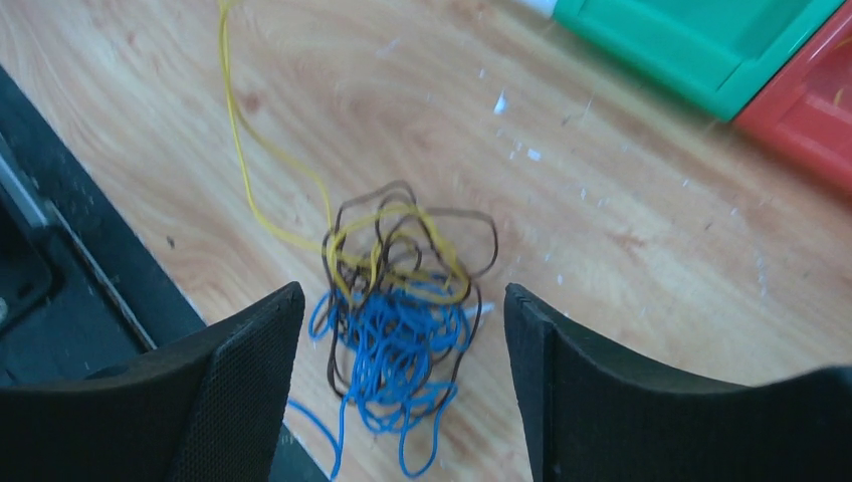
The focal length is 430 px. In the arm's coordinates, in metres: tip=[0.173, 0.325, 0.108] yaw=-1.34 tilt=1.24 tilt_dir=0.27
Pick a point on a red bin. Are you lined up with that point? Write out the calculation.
Red bin: pixel (797, 115)
Where the gripper would land, going straight down: (426, 331)
Error right in the picture ≈ 0.189 m
Error up in the picture ≈ 0.099 m
Picture right, in the arm's axes = (cos(yaw), sin(yaw)) = (cos(-1.34), sin(-1.34)) = (0.229, -0.973)
Picture up, in the arm's axes = (-sin(yaw), cos(yaw)) = (0.973, 0.229)
Move = error right * picture right + error up * picture up = 0.189 * (0.229, -0.973) + 0.099 * (0.973, 0.229) = (0.140, -0.161) m
New position = tip + move = (0.173, 0.325) + (0.140, -0.161) = (0.313, 0.164) m
Length of the move = sqrt(0.140^2 + (-0.161)^2) = 0.213 m
Lined up (within 0.02 m)? 0.213 >= 0.02, so no
